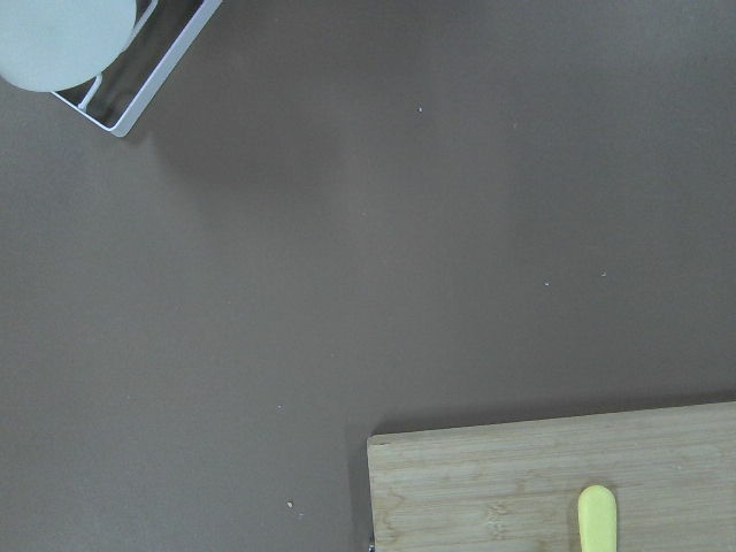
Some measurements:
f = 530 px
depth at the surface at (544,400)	12.9in
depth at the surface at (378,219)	13.1in
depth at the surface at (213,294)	13.0in
